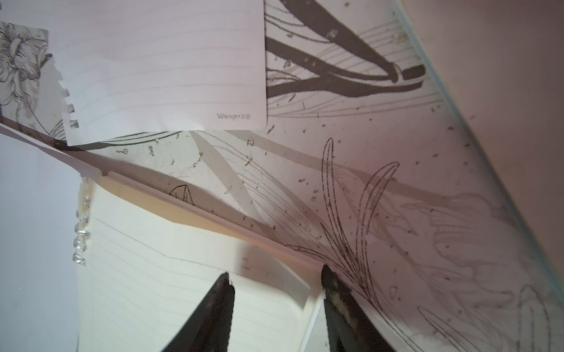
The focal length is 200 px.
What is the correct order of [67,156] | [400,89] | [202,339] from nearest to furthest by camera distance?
1. [202,339]
2. [400,89]
3. [67,156]

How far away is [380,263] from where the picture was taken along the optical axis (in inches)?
3.81

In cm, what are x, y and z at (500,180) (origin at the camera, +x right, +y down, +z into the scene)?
(9.2, 0.3, 8.2)

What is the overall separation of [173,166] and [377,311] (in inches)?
5.25

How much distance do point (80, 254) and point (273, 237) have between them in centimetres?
15.3

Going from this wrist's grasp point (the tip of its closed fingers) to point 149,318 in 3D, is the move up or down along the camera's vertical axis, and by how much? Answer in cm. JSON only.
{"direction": "down", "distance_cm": 4.4}

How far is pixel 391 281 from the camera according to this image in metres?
0.096

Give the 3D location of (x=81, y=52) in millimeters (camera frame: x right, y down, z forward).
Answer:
(-125, -72, 126)

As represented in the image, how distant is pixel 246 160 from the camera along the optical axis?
4.26 inches

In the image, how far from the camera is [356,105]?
0.093m

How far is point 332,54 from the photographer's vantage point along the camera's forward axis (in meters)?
0.093

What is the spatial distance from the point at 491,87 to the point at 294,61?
0.081 m

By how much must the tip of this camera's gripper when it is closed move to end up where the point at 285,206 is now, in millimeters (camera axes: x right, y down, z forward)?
(4, -34, 10)

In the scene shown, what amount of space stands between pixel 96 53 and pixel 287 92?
124 mm

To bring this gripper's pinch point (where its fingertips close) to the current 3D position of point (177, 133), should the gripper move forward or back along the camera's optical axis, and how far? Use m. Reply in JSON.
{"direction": "forward", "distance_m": 0.021}

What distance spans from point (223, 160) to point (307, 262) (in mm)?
69

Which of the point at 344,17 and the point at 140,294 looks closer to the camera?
the point at 344,17

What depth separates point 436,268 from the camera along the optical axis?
0.091 metres

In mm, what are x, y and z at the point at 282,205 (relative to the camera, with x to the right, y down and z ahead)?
(3, 16, 106)

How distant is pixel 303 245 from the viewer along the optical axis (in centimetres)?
10.5

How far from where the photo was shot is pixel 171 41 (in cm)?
10.9

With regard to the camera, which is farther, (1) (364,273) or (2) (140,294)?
(2) (140,294)

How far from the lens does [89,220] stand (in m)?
0.141

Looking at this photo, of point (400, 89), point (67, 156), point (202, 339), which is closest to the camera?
point (202, 339)

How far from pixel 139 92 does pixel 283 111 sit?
0.088 metres

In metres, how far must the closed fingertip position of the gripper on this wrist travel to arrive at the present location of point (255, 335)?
0.050

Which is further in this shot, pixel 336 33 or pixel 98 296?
pixel 98 296
